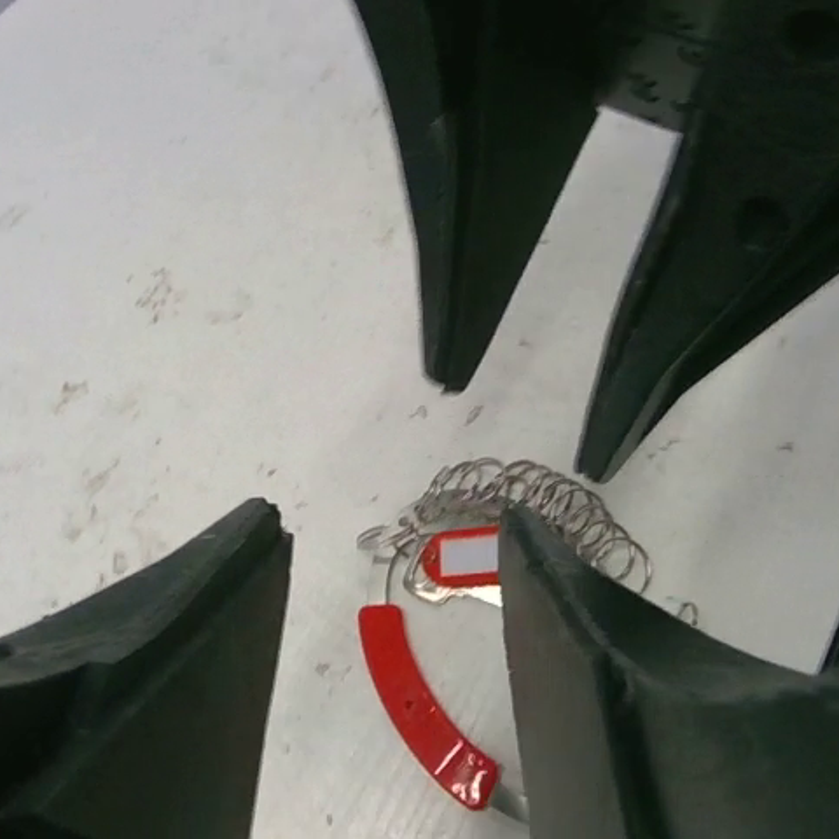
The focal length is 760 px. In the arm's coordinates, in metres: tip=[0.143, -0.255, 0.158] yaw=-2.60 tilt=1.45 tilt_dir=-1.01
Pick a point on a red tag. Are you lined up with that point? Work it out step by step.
Red tag: pixel (462, 551)
Where the gripper would land if lowered vertically: (480, 689)
Error right in the image ~ -0.005 m
Error up in the image ~ 0.052 m
Image right, in the arm's axes = (cos(yaw), sin(yaw)) = (cos(-2.60), sin(-2.60)) = (-0.857, -0.516)
Image up, in the arm's axes = (-sin(yaw), cos(yaw)) = (0.516, -0.857)
Move = error right * image right + error up * image up = -0.005 * (-0.857, -0.516) + 0.052 * (0.516, -0.857) = (0.031, -0.042) m
Goal = tip + move = (0.143, -0.255) + (0.031, -0.042) = (0.174, -0.297) m
Distance to move = sqrt(0.031**2 + (-0.042)**2) = 0.052 m
Lined up (within 0.02 m)? 0.052 >= 0.02, so no
